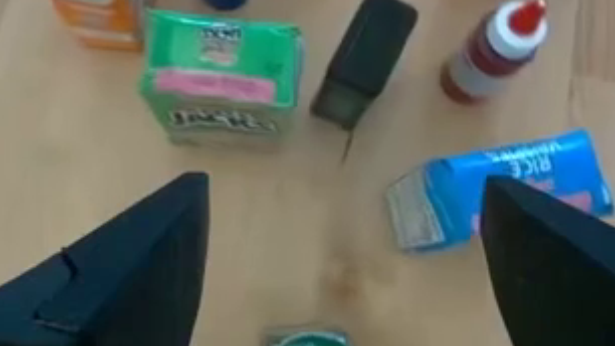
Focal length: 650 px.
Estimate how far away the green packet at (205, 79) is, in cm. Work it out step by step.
Real size: about 6.9 cm
Opposite edges: (144, 73), (296, 89)
Size in pixels = sqrt((296 - 144)^2 + (89 - 73)^2) = 153 px
Distance = focal length * real size / size in pixels = 650 * 6.9 / 153 = 29.3 cm
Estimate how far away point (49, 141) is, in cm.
40.5
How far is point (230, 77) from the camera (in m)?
0.292
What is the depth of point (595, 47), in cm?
44.2
